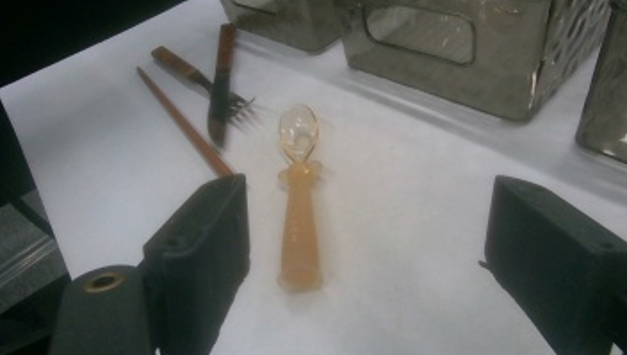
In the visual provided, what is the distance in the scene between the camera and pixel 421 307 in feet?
0.55

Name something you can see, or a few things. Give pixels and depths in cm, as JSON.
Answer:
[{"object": "knife", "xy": [221, 74], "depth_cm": 34.4}, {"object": "orange-handled spoon", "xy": [300, 227], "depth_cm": 19.8}]

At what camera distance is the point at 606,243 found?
64 mm

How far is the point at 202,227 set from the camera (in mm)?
73

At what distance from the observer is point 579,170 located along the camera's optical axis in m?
0.19

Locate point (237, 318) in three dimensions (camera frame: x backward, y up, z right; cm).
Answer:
(-18.5, -6.6, -3.5)

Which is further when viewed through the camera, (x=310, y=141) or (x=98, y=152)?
(x=98, y=152)

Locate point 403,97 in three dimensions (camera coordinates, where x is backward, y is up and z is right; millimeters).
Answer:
(-269, 57, 64)

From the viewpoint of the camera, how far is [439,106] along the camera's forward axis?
25.4cm

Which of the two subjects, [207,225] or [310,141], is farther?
[310,141]

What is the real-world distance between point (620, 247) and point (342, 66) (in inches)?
10.86

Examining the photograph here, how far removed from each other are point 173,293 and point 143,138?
276mm

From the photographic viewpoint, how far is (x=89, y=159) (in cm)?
31.2

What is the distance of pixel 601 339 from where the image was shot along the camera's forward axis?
0.07 meters

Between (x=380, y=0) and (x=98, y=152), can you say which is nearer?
(x=380, y=0)

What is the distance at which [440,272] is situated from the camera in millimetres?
175

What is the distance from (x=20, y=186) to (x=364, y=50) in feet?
4.26
